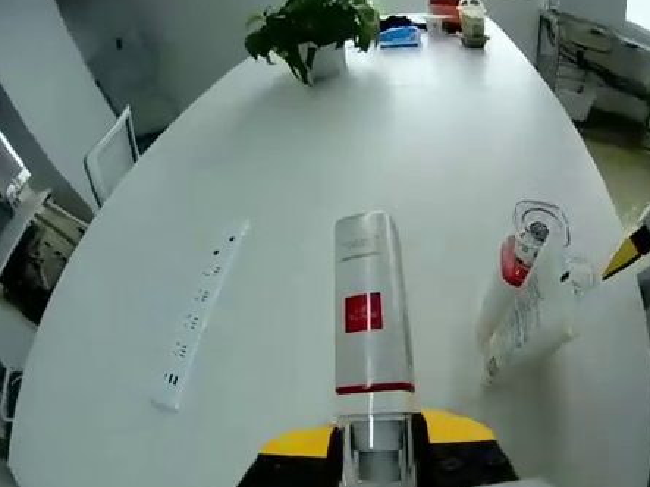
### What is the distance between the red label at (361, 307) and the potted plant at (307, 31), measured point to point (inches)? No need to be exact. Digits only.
30

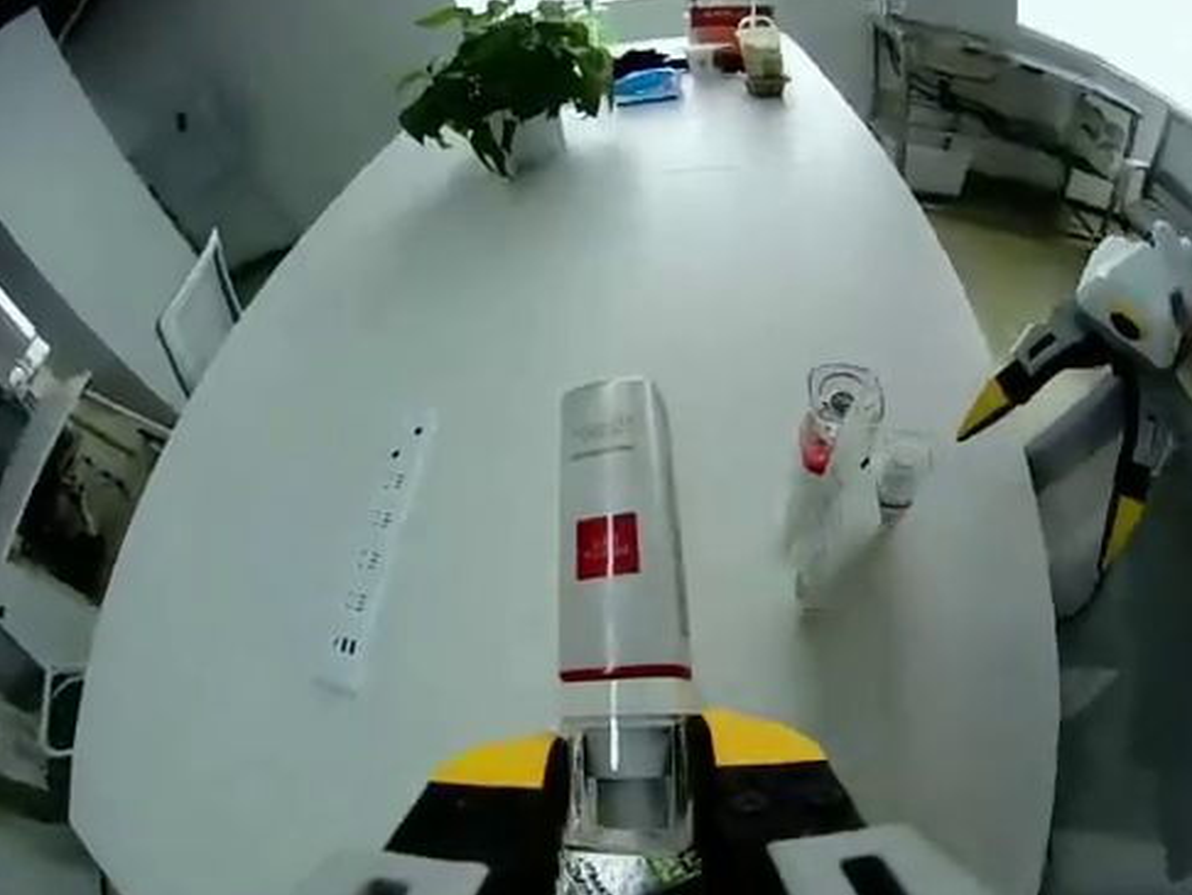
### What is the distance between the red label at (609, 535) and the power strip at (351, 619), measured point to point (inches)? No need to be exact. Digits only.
15

